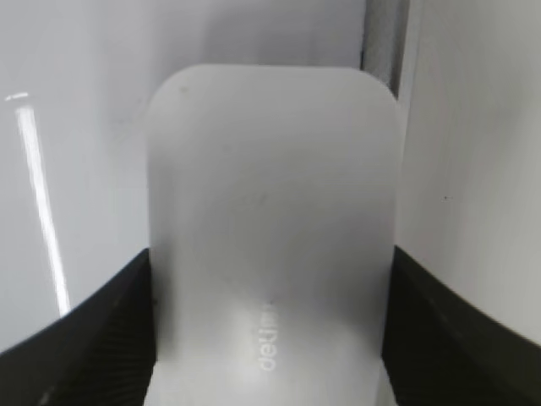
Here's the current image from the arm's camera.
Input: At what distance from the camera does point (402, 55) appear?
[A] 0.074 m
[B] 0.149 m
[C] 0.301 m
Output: B
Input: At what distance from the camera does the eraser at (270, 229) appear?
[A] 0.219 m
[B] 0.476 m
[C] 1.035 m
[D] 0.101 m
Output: D
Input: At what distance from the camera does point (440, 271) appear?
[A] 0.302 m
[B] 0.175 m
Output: B
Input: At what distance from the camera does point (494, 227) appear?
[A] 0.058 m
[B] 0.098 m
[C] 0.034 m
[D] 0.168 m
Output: D
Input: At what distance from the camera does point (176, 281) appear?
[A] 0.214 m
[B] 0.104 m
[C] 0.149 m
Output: B
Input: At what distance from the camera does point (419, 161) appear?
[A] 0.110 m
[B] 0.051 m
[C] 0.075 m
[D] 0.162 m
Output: D
